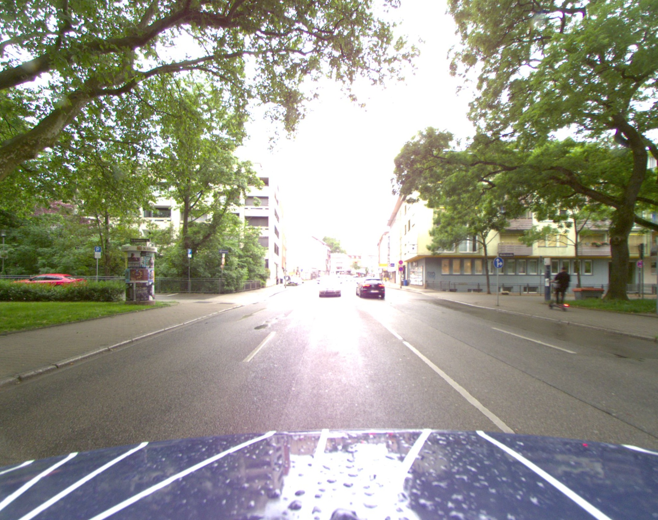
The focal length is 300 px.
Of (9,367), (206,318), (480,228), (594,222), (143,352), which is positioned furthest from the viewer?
(594,222)

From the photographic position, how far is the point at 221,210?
96.2 ft

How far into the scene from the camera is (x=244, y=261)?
104 ft

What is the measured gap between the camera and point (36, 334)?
25.9 feet

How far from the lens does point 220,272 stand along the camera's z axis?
27.2m

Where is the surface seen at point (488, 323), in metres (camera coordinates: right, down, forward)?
(5.68, 2.28, 10.66)

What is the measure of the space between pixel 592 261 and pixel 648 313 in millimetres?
30162

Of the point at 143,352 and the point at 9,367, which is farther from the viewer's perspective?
the point at 143,352

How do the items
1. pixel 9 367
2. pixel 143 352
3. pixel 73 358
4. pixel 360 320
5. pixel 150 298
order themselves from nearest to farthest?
pixel 9 367 → pixel 73 358 → pixel 143 352 → pixel 360 320 → pixel 150 298

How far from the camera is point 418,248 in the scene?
3396 cm

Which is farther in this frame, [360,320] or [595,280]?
[595,280]

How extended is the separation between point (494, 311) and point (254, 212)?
38219mm

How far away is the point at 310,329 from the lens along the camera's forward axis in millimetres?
9341

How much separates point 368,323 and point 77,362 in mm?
7781

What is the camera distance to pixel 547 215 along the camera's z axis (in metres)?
25.1

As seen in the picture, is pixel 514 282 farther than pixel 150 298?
Yes

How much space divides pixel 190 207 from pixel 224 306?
15976 millimetres

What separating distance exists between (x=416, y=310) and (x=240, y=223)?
21.4m

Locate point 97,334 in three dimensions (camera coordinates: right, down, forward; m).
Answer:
(-6.49, 2.09, 8.27)

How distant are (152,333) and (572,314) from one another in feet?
51.2

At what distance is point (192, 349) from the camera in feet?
23.1

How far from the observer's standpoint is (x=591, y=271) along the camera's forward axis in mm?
35549

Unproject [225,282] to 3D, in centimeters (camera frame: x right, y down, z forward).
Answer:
(-826, 182, 2388)
